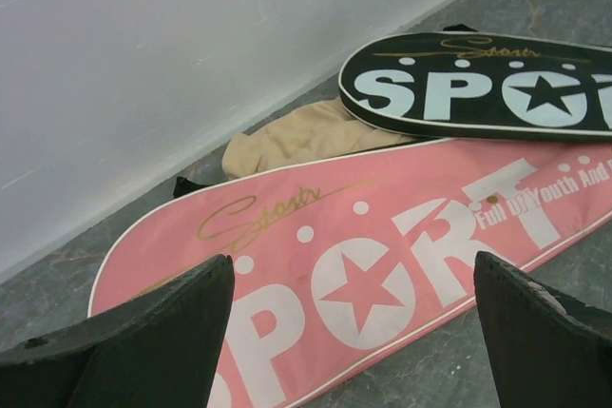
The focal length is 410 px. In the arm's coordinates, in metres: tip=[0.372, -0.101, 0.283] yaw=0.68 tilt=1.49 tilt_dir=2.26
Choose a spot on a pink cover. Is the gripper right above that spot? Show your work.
Pink cover: at (353, 234)
Where the gripper would land: (397, 400)
Gap right in the picture: about -0.032 m
Gap up in the picture: about 0.143 m
Picture right, in the arm's axes = (cos(yaw), sin(yaw)) = (cos(0.68), sin(0.68)) = (0.778, 0.629)
Picture up, in the arm's axes = (-sin(yaw), cos(yaw)) = (-0.629, 0.778)
Move = gap right * picture right + gap up * picture up = -0.032 * (0.778, 0.629) + 0.143 * (-0.629, 0.778) = (-0.115, 0.091) m
New position = tip + move = (0.372, -0.101) + (-0.115, 0.091) = (0.257, -0.010) m
Length of the move = sqrt((-0.115)^2 + 0.091^2) = 0.147 m
Lined up (within 0.02 m)? 0.147 >= 0.02, so no
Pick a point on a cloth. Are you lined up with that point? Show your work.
Cloth: at (316, 133)
Where the gripper would land: (397, 400)
Gap right in the picture: about -0.077 m
Gap up in the picture: about 0.291 m
Picture right, in the arm's axes = (cos(yaw), sin(yaw)) = (cos(0.68), sin(0.68)) = (0.778, 0.629)
Picture up, in the arm's axes = (-sin(yaw), cos(yaw)) = (-0.629, 0.778)
Move = gap right * picture right + gap up * picture up = -0.077 * (0.778, 0.629) + 0.291 * (-0.629, 0.778) = (-0.243, 0.178) m
New position = tip + move = (0.372, -0.101) + (-0.243, 0.178) = (0.129, 0.077) m
Length of the move = sqrt((-0.243)^2 + 0.178^2) = 0.301 m
Lined up (within 0.02 m)? 0.301 >= 0.02, so no
